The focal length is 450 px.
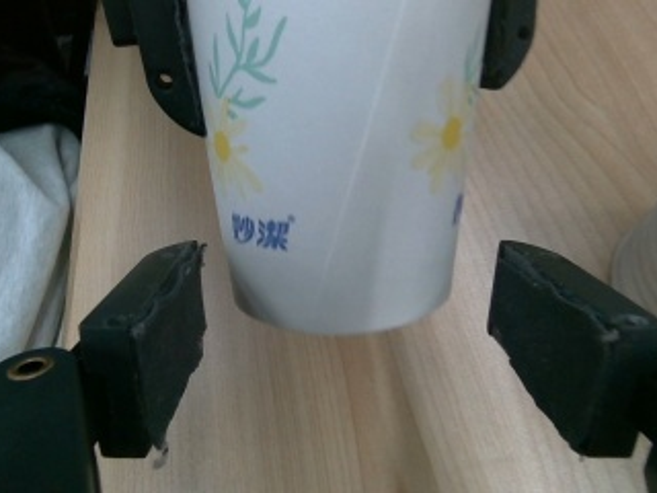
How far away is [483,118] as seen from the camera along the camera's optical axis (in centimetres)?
21.7

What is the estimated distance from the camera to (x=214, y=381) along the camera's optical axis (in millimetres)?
174

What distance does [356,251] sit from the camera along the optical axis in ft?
0.285

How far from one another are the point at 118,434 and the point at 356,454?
108 mm

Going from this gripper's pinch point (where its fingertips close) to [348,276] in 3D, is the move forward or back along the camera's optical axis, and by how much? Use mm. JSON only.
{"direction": "back", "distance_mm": 24}

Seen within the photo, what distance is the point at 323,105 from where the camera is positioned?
0.254 ft

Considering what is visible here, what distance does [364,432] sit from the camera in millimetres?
159

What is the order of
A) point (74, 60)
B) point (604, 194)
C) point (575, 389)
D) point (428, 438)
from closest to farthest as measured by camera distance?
point (575, 389) → point (428, 438) → point (604, 194) → point (74, 60)

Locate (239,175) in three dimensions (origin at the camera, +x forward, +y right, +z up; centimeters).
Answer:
(8.8, -1.8, 1.4)

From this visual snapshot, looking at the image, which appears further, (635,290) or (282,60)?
(635,290)

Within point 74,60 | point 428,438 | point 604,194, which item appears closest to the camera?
point 428,438

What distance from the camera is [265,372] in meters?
0.173

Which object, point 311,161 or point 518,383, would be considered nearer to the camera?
point 311,161

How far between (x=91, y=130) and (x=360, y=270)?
0.734 ft

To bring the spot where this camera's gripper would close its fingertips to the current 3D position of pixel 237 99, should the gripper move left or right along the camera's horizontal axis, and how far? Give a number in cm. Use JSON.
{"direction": "left", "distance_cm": 2.1}

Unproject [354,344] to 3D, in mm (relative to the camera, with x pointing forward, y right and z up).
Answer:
(174, 10, -38)

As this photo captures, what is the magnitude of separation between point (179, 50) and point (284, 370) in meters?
0.122

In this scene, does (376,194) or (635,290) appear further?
(635,290)

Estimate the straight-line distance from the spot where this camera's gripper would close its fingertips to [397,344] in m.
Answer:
0.070

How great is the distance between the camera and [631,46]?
0.226 meters

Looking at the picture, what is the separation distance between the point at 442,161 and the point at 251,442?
12.6 cm

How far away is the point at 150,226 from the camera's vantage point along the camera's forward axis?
0.211 meters

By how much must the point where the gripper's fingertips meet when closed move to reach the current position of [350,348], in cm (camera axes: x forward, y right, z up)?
(6.1, 0.4, -3.3)

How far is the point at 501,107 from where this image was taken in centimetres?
21.8

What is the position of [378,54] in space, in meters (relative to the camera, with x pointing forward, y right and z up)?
(0.074, 0.008, 0.032)

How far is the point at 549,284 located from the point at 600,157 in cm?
15.3

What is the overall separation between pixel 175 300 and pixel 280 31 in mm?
49
